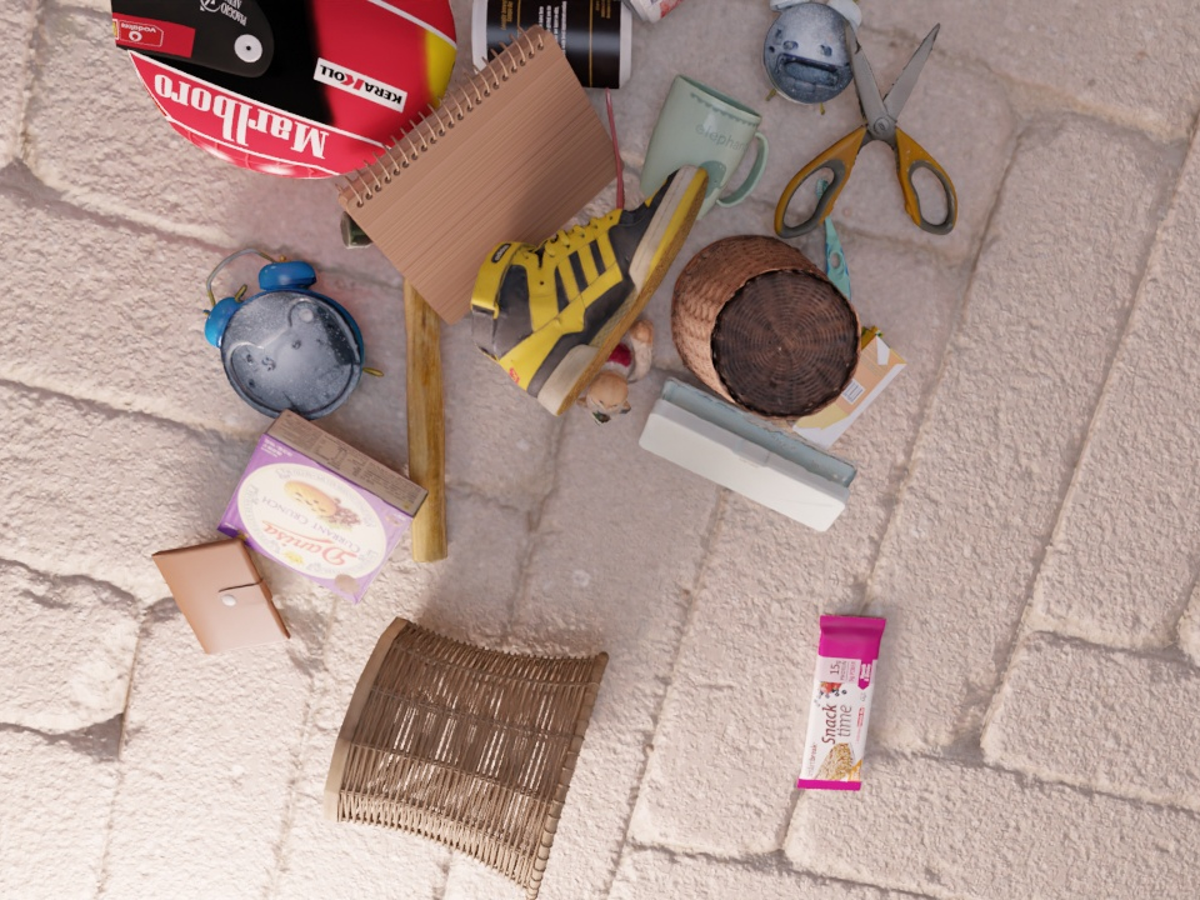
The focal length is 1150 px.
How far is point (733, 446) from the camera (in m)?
1.023
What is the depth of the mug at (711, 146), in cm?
100.5
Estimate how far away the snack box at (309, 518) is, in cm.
103.0
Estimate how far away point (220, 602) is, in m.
1.058
